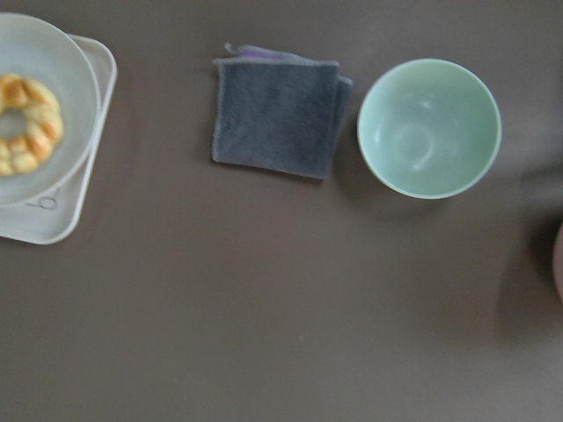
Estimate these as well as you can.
depth from camera for the point at 542,380
[centimetres]
The point at 542,380 sits about 42.3 centimeters away.
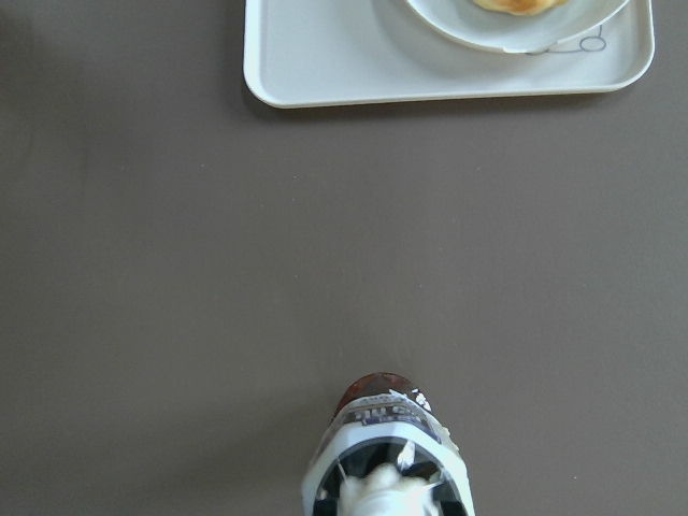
depth from camera for the point at 106,444
[centimetres]
The point at 106,444 sits about 38.4 centimeters away.
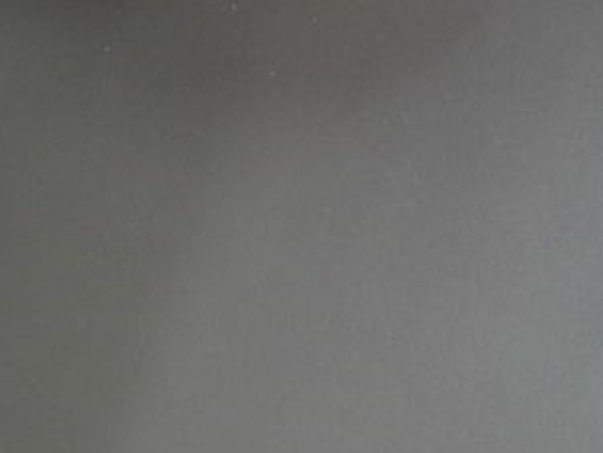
depth from camera for the point at 52,137
[centimetres]
The point at 52,137 sits about 36.4 centimeters away.
